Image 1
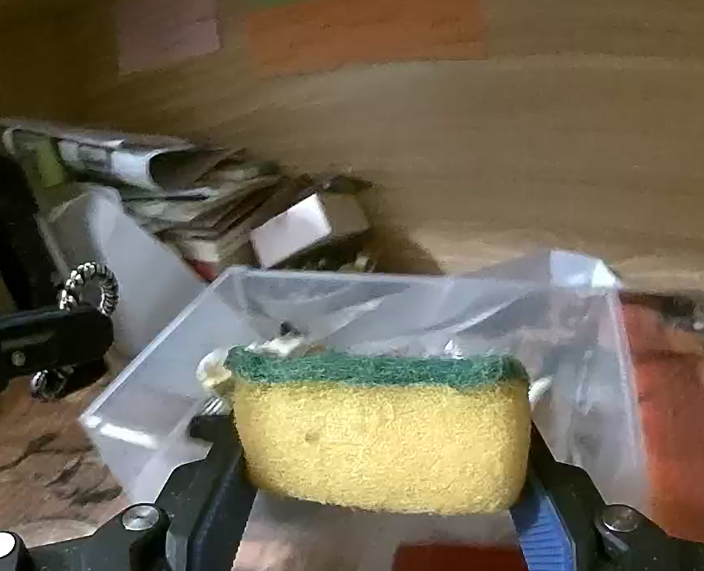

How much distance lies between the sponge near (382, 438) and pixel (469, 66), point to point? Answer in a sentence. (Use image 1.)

I get 331 mm.

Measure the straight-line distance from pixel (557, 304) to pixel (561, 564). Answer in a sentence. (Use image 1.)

I'd say 238 mm.

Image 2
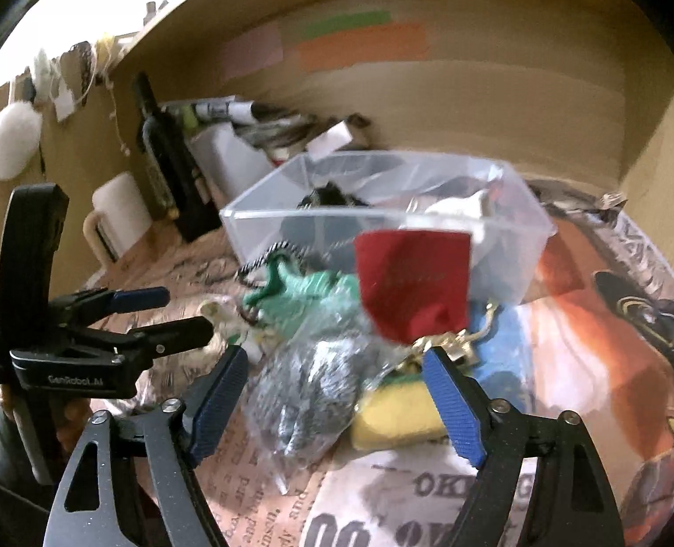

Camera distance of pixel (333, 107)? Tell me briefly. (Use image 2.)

390 mm.

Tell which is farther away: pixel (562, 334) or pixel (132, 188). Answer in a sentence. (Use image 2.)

Pixel (132, 188) is further away.

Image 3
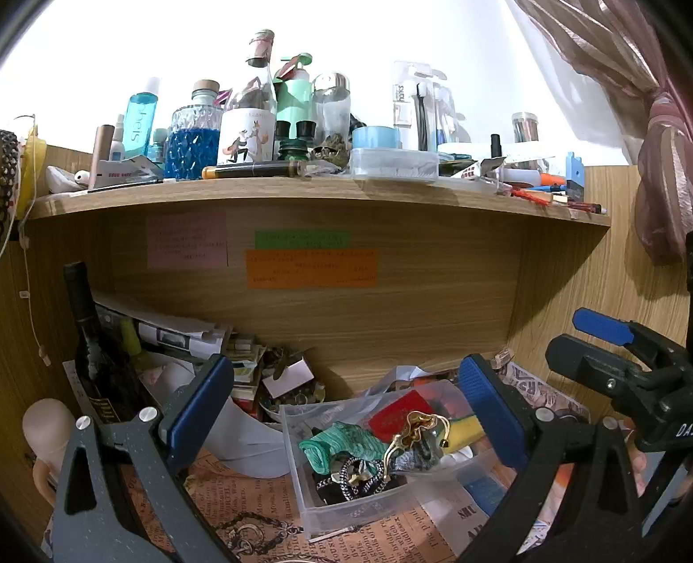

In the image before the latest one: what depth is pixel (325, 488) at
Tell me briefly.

107 mm or so.

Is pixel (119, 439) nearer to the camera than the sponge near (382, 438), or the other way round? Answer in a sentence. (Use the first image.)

I'd say the sponge near (382, 438).

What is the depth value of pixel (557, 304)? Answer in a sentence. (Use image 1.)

I'd say 285 mm.

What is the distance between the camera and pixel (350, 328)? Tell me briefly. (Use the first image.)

370 mm or so.

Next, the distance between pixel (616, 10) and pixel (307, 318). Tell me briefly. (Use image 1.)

Approximately 313 mm.

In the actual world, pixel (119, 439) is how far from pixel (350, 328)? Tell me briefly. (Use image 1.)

Close to 193 mm.

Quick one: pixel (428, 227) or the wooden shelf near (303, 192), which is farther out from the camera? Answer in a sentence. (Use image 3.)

Pixel (428, 227) is further.

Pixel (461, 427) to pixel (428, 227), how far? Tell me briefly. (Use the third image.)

Best guess: 314 mm.

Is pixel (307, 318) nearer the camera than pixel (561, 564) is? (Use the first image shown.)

no

